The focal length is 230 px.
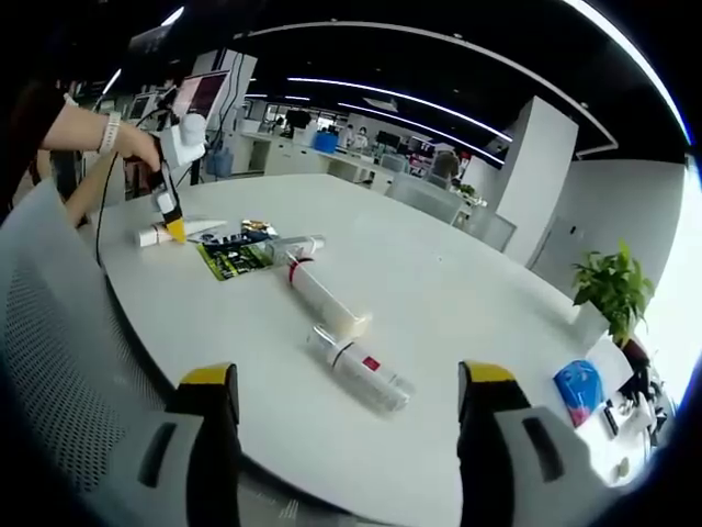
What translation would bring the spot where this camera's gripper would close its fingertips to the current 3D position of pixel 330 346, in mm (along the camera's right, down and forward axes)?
(-29, 27, 90)

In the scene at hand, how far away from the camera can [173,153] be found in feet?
0.735

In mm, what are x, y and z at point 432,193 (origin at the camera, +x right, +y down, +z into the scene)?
(486, -399, 1234)

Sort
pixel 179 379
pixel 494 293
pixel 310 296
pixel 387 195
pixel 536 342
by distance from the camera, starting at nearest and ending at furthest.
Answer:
pixel 179 379
pixel 310 296
pixel 536 342
pixel 494 293
pixel 387 195

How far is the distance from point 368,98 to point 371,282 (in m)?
5.989

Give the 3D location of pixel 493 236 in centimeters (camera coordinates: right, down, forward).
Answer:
(119.5, -21.6, 163.8)

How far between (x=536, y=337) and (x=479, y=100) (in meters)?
4.123

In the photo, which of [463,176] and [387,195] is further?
[463,176]

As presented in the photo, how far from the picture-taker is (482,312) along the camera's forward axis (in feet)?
1.348

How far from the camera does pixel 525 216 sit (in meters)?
1.990

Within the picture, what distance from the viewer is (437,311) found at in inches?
14.60

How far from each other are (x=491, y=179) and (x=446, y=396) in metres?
5.812

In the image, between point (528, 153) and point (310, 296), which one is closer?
point (310, 296)

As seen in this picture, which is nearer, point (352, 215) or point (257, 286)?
point (257, 286)

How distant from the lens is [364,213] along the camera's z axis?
2.415 ft

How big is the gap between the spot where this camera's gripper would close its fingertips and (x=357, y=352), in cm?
8.9

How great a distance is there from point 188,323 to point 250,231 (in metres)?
0.245

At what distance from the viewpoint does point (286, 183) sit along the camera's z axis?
0.797m

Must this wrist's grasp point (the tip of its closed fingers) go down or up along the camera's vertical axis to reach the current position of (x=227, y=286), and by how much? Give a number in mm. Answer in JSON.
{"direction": "up", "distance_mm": 25}

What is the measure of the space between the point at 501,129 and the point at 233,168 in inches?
198.81

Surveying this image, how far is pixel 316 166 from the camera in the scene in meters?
2.621

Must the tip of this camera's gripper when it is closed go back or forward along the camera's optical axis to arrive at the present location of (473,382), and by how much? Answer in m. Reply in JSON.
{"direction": "back", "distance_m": 0.047}

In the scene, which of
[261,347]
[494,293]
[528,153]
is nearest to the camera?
[261,347]

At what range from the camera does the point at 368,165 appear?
2731mm

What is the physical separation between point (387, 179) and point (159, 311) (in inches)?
94.25

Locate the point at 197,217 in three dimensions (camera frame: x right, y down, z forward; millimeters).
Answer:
(-303, -90, 387)

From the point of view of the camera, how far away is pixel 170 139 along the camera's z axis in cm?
21.0
